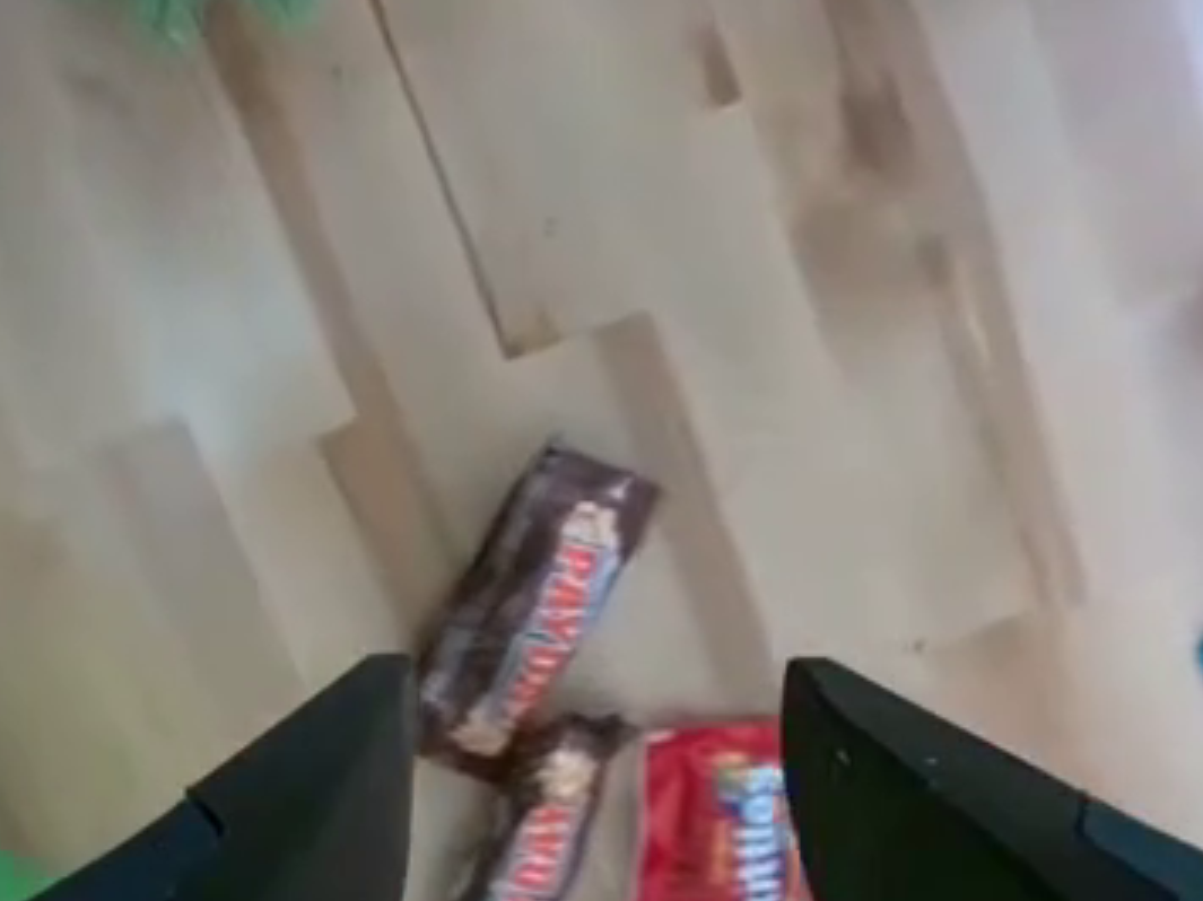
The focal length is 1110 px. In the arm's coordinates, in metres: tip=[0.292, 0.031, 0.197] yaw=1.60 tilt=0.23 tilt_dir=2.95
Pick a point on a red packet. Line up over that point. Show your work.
Red packet: at (723, 851)
Spot straight below the gripper: (527, 508)
Error right in the picture ~ 0.059 m
Error up in the picture ~ -0.105 m
Picture right, in the arm's axes = (cos(yaw), sin(yaw)) = (cos(1.60), sin(1.60)) = (-0.029, 1.000)
Picture up, in the arm's axes = (-sin(yaw), cos(yaw)) = (-1.000, -0.029)
Move = error right * picture right + error up * picture up = 0.059 * (-0.029, 1.000) + (-0.105) * (-1.000, -0.029) = (0.103, 0.062) m
Goal = tip + move = (0.292, 0.031) + (0.103, 0.062) = (0.395, 0.093) m
Distance to move = sqrt(0.103**2 + 0.062**2) = 0.120 m
Lined up to begin with (within 0.02 m)? 0.120 >= 0.02, so no
